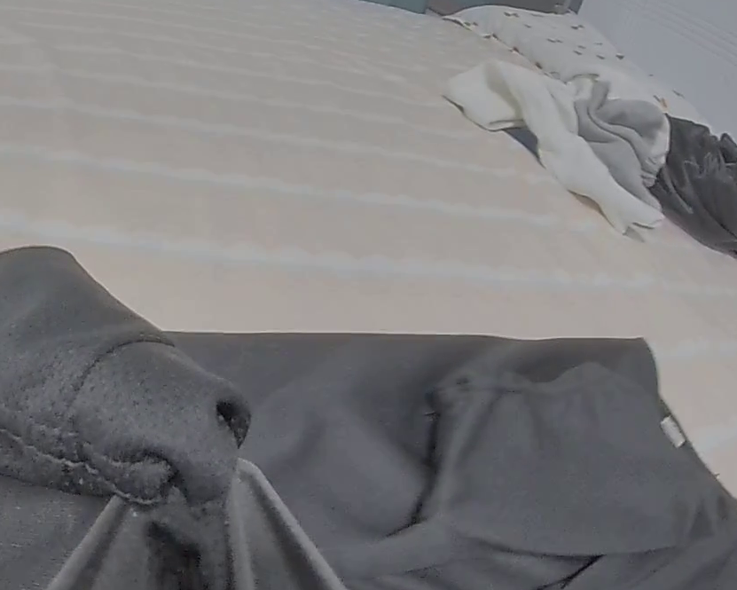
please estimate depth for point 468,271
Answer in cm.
33.4 centimeters
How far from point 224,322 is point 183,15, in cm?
57.8 centimeters
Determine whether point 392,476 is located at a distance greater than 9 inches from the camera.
no
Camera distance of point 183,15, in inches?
22.1 inches
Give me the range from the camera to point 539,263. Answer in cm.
38.3 centimeters
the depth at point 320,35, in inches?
26.8 inches
